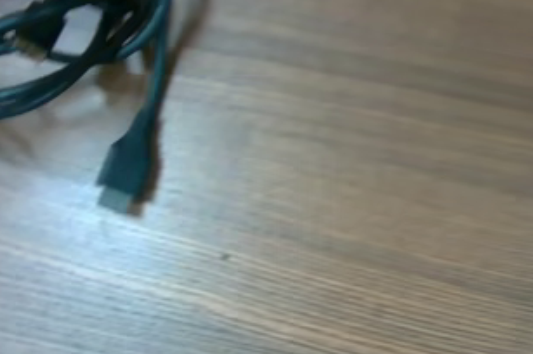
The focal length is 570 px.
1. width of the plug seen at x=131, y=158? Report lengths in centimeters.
Around 2.1 centimeters across.
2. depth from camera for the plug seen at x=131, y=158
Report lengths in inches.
About 10.6 inches.
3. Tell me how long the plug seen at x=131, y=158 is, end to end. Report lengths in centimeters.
That's around 5.1 centimeters.
